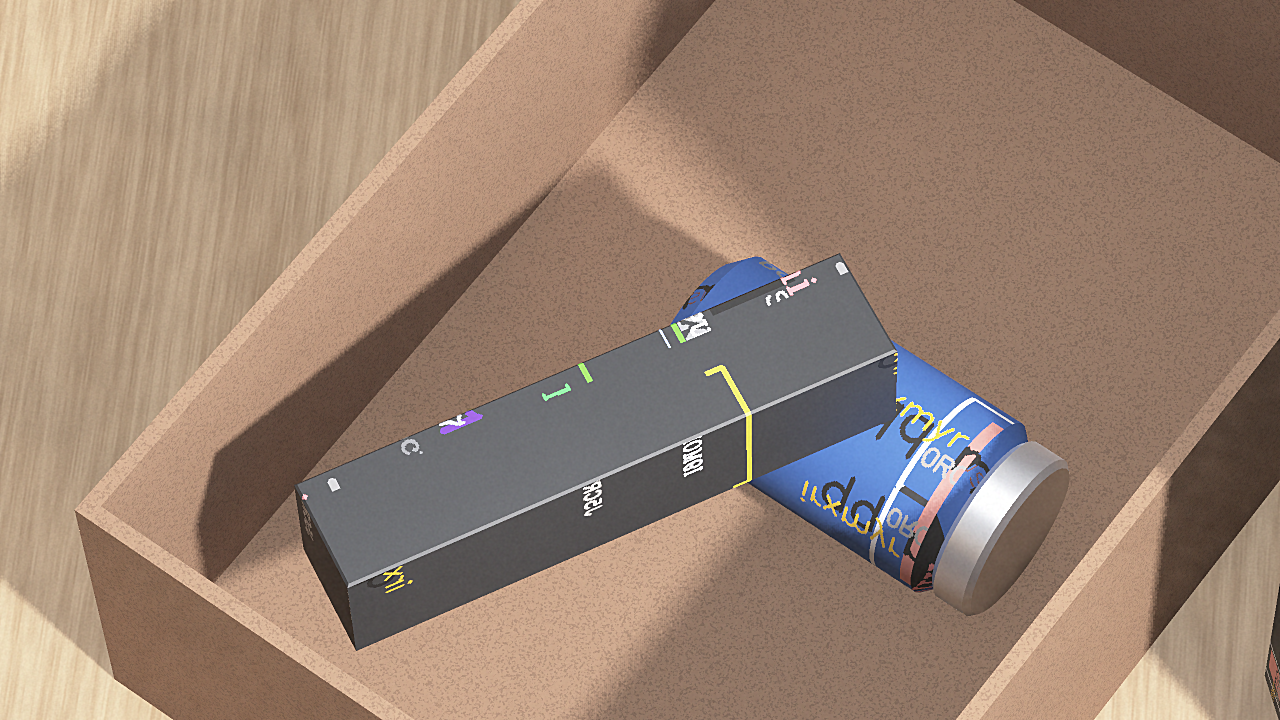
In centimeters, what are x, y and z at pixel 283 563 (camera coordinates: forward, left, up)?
(192.2, 11.5, -6.5)

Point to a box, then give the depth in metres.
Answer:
[597, 451], 1.818 metres

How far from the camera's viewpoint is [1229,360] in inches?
76.72

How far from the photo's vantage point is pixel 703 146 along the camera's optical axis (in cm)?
199.1

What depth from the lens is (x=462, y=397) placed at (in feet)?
6.393

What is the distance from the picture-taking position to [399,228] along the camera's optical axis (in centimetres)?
188.5

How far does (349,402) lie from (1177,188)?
11.21 inches

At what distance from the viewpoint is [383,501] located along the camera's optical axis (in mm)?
1810

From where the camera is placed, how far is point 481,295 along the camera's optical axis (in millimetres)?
1966

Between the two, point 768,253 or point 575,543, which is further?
point 768,253

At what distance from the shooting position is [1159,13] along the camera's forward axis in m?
1.958

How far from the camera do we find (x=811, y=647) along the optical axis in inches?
74.93

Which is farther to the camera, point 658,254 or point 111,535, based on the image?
point 658,254

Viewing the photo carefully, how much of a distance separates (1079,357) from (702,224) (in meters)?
0.133

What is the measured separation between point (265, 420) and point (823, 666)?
0.636 ft

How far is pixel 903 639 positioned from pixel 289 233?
0.826 ft

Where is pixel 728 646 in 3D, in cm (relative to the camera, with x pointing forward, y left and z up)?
(190.4, -2.8, -9.1)
